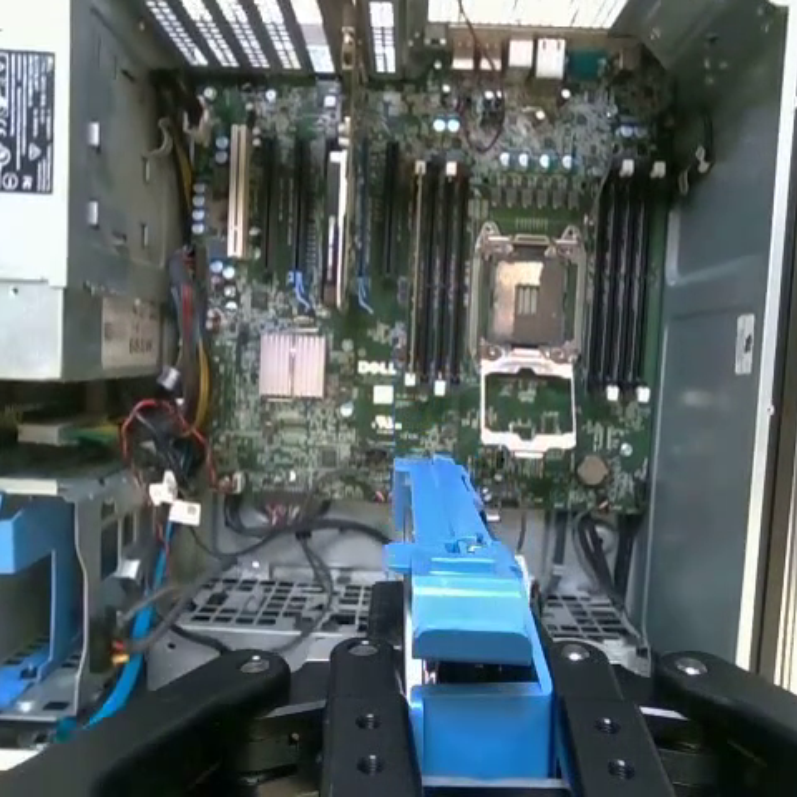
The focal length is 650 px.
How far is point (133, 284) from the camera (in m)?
0.37
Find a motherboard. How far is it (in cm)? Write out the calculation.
Pixel: (434, 248)
Endpoints: (208, 269), (661, 286)
Span in the image = √((661 - 208)² + (286 - 269)²) = 453 px
True span ≈ 30.7 cm
Depth = focal length · true span / span in the image = 650 · 30.7 / 453 = 44.1 cm
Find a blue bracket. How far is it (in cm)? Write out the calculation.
Pixel: (488, 731)
Endpoints: (411, 628), (531, 608)
Span in the image = √((531 - 411)² + (628 - 608)²) = 122 px
True span ≈ 1.9 cm
Depth = focal length · true span / span in the image = 650 · 1.9 / 122 = 10.1 cm
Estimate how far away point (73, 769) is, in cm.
7.6
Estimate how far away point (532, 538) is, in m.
0.47
